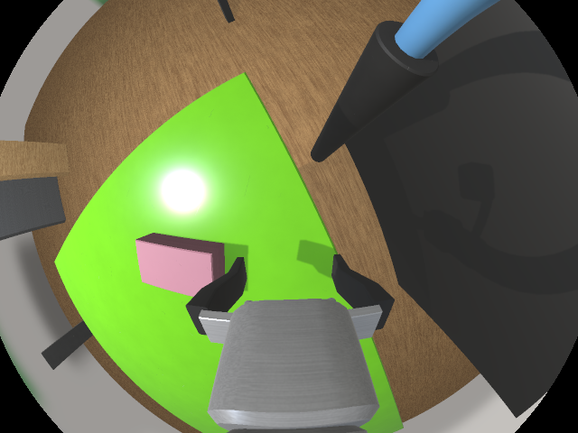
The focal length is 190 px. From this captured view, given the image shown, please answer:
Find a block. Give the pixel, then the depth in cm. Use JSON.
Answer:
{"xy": [179, 262], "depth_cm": 16.0}

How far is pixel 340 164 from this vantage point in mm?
1030

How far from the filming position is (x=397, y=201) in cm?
72.3

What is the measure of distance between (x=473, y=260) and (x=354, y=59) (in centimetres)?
125.9

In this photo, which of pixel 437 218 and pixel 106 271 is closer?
pixel 106 271

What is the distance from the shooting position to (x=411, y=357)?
4.173ft

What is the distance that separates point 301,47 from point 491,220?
1320 mm

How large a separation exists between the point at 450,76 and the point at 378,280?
1191 mm

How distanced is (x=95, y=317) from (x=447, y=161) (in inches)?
35.11

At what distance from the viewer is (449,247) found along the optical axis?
1.517ft

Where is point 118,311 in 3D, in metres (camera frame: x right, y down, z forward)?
(-0.300, 0.168, 0.220)

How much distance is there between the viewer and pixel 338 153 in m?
1.021

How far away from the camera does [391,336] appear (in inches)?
47.95

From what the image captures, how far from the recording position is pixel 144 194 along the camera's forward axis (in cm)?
18.6

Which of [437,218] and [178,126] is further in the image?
[437,218]

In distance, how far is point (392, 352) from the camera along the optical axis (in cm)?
125.0

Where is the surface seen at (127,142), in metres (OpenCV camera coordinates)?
(-1.200, -0.554, 1.023)

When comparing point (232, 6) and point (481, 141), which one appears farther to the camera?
point (232, 6)
